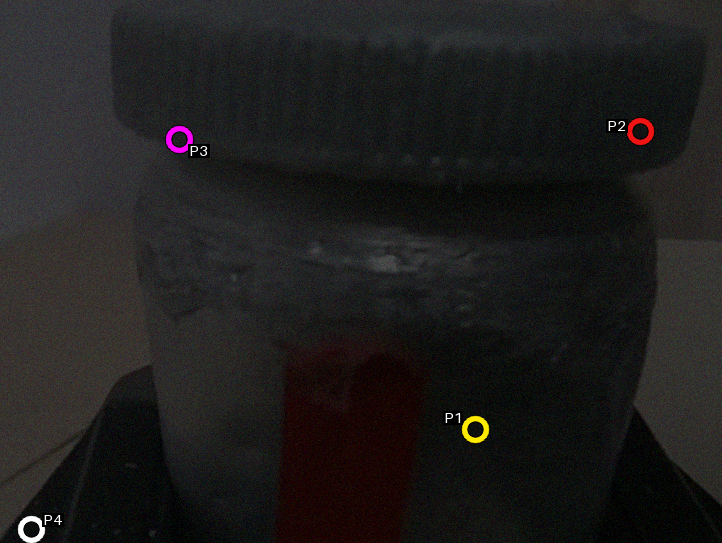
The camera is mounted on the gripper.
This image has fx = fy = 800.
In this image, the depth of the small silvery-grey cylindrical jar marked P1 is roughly 0.06 m.
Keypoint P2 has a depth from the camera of 0.06 m.
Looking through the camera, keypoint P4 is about 0.06 m away.
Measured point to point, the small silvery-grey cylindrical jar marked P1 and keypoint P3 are 0.03 m apart.
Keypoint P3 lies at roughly 0.06 m from the camera.
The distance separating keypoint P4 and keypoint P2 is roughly 0.06 m.
